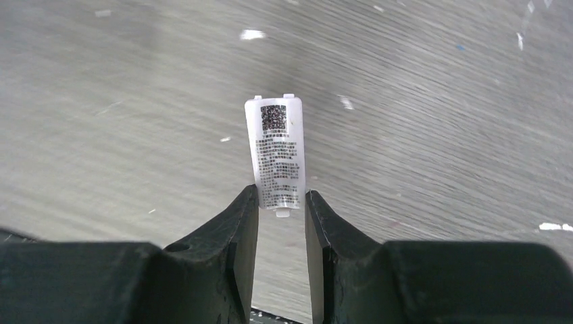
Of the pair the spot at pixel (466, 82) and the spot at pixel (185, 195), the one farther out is the spot at pixel (185, 195).
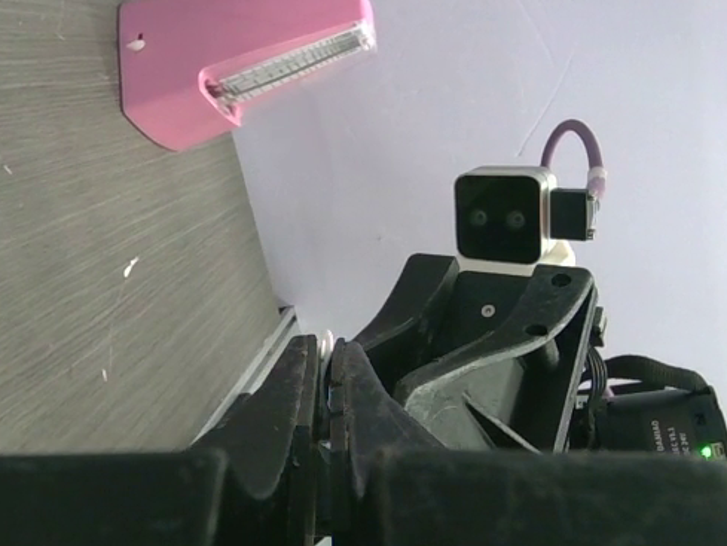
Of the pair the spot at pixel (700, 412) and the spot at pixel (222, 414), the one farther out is the spot at pixel (222, 414).
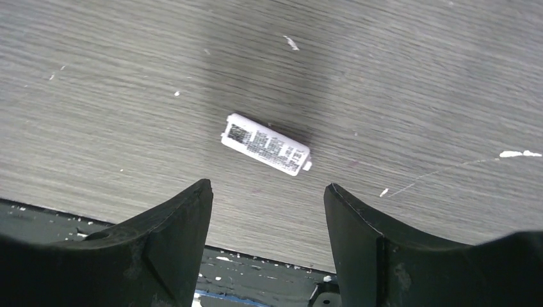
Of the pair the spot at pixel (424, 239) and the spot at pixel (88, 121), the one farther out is the spot at pixel (88, 121).
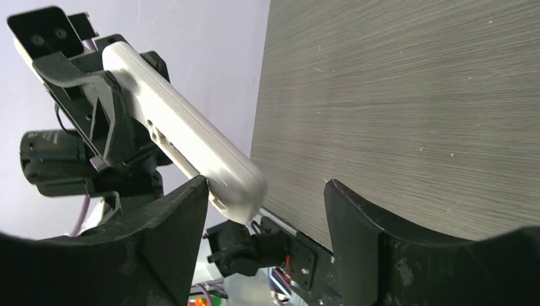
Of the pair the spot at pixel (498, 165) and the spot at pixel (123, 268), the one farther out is the spot at pixel (498, 165).
